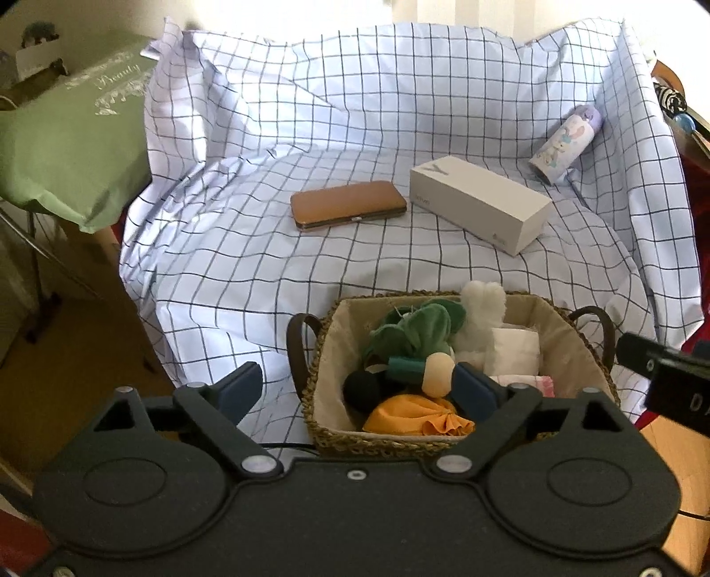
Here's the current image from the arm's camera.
How far into the scene is the blue-checked white cloth at (266, 266), counting from the camera?
Approximately 36.4 centimetres.
How far into the scene is the green plush toy at (412, 329), counting from the camera?
Approximately 28.2 centimetres.
How far into the scene is the tan leather case at (349, 210), counting from the camera?
Approximately 41.4 centimetres.
How far into the scene is the white fluffy toy at (482, 306), counting from the camera?
Approximately 30.3 centimetres.
How far into the scene is the white cardboard box at (479, 208), counting from the camera?
Approximately 36.8 centimetres.
How far into the scene is the pastel printed bottle at (565, 148), counting from the camera?
Approximately 46.1 centimetres.
Measure the tan leather case at (349, 210) for me, longest side.
I'd put the tan leather case at (349, 210) at 14.8 centimetres.
